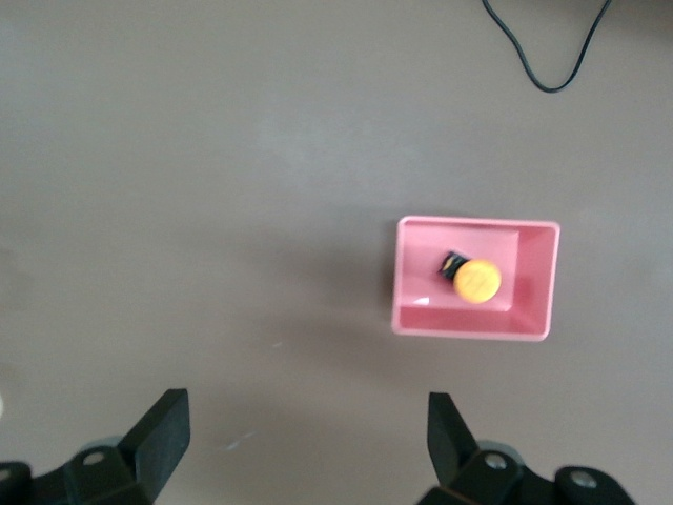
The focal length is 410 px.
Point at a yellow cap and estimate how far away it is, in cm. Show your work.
Location: (477, 279)
Endpoints: (461, 296), (494, 264)
Apparent span = √((494 - 461)² + (296 - 264)²) = 46 px
Actual span ≈ 4.0 cm
Depth = focal length × actual span / apparent span = 410 × 4.0 / 46 = 35.7 cm
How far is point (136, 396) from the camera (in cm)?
46.9
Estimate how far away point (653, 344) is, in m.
0.442
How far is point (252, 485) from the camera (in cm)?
47.8
